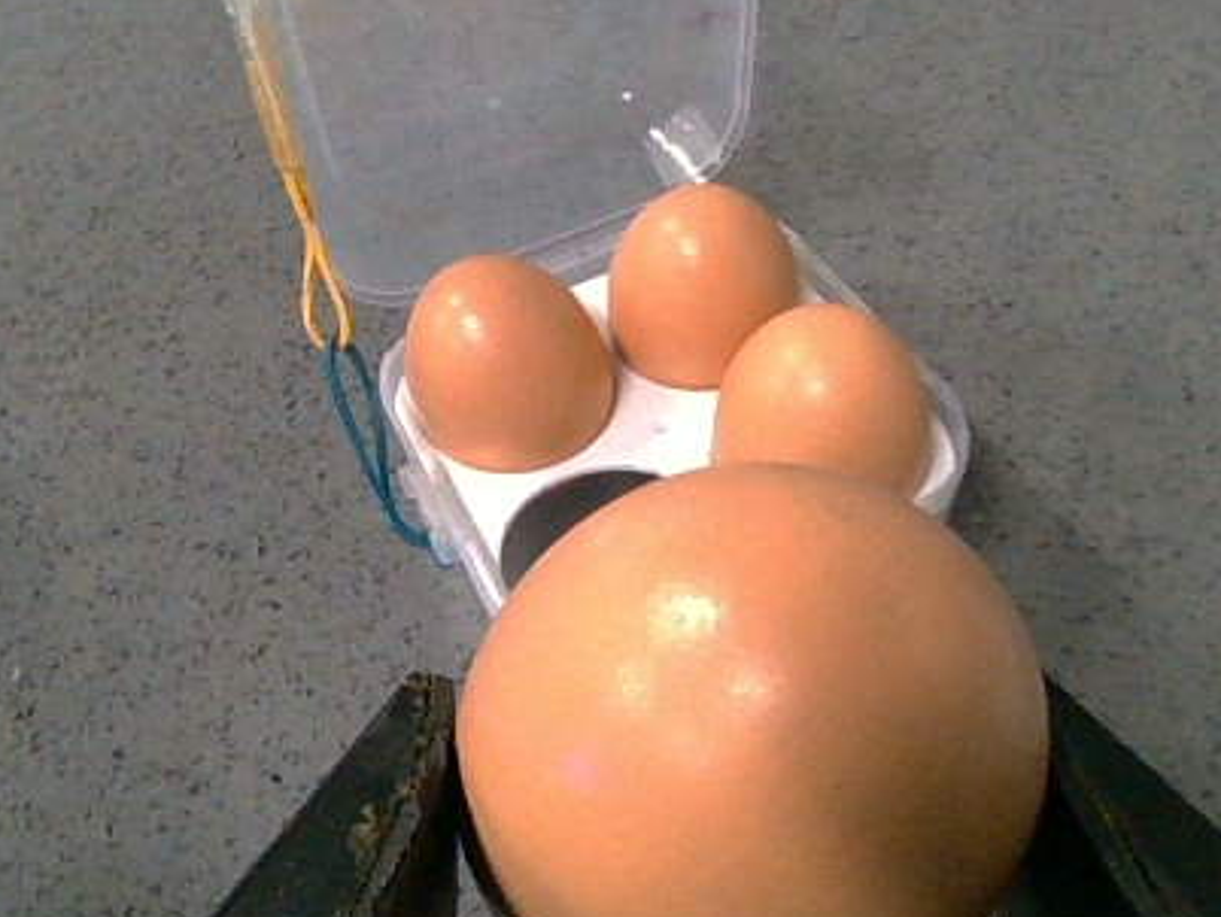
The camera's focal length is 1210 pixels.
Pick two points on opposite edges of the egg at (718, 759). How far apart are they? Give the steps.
Physical span ≈ 4.0 cm
Opposite edges: (465, 800), (1044, 707)
Span in the image = √((1044 - 465)² + (800 - 707)²) = 586 px
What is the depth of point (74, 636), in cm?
26.2
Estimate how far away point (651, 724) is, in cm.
7.6
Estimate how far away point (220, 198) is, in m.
0.370
